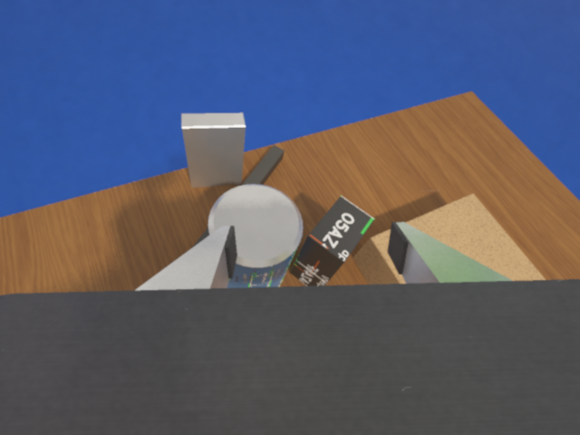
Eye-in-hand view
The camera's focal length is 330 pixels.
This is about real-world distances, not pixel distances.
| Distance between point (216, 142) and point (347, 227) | 16 centimetres |
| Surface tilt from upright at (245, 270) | 1 degree |
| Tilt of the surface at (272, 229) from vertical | 90 degrees |
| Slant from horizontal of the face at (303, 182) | 0 degrees |
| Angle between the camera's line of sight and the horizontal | 59 degrees |
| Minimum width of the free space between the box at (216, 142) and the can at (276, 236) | 7 centimetres |
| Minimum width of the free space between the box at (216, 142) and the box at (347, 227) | 11 centimetres |
